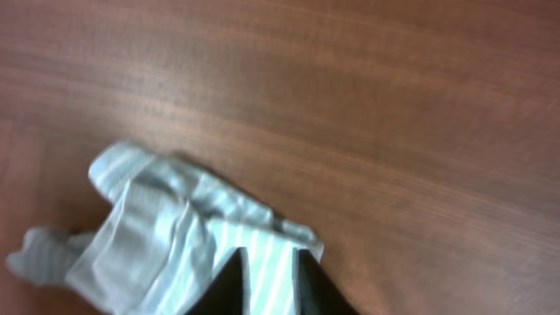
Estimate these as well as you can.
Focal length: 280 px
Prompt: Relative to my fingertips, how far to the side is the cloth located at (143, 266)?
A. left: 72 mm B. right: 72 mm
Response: A

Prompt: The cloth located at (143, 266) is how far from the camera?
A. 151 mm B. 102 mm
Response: A

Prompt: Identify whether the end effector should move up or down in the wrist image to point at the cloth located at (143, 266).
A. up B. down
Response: B

